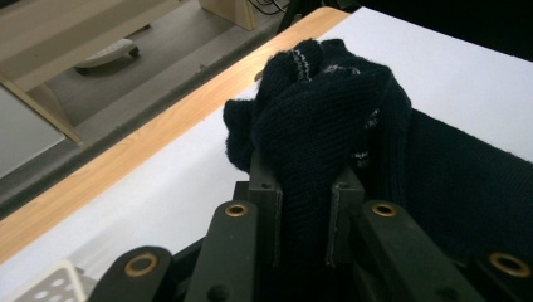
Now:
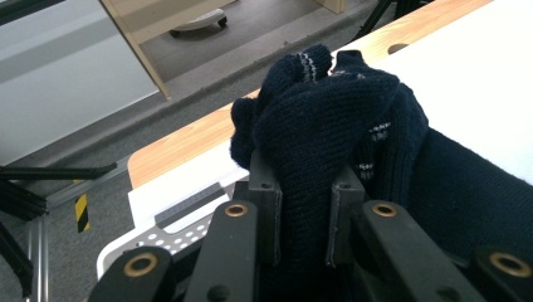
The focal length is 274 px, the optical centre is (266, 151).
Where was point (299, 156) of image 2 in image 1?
moved
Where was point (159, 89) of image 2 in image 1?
[65, 136]
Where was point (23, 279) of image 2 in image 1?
out of view
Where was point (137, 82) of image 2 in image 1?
[34, 133]
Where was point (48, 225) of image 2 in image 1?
out of view
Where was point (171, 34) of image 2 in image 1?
[79, 72]
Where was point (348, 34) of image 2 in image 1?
hidden
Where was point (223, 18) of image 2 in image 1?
[133, 48]
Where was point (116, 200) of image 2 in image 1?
hidden
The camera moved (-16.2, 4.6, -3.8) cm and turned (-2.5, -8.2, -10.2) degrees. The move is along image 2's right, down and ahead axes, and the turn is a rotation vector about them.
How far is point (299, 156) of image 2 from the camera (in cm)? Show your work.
In image 1: it moved, so can't triangulate
Depth by eye ≈ 8.6 cm
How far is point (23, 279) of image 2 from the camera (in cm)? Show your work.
In image 1: out of view, so can't triangulate
Depth by eye ≈ 96.5 cm
